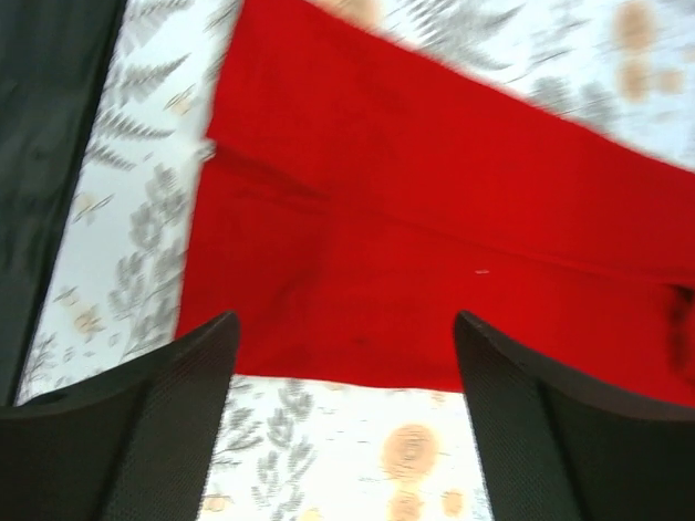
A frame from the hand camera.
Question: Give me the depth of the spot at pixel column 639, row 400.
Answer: 3.0 inches.

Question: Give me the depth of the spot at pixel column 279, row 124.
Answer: 9.9 inches.

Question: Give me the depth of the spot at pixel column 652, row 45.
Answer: 13.6 inches.

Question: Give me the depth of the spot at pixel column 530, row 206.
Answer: 12.2 inches.

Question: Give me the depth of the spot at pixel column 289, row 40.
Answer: 10.0 inches.

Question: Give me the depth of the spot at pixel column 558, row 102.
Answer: 12.6 inches.

